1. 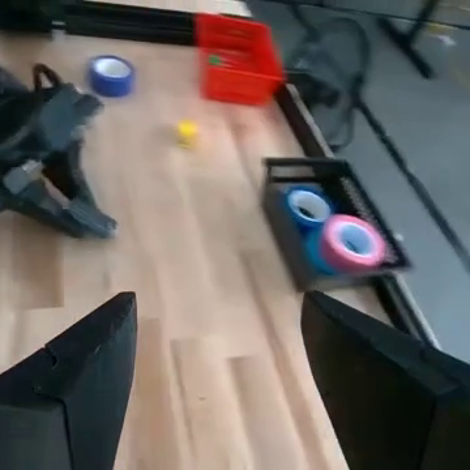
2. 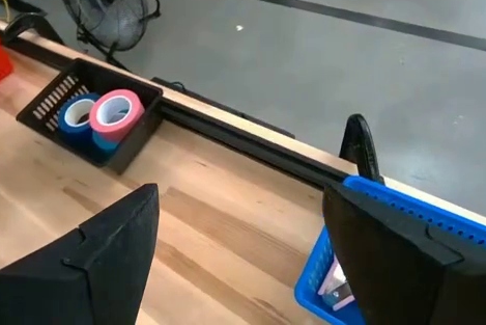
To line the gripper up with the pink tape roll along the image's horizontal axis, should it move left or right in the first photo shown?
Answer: Right
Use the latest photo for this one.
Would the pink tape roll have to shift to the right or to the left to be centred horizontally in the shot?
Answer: Right
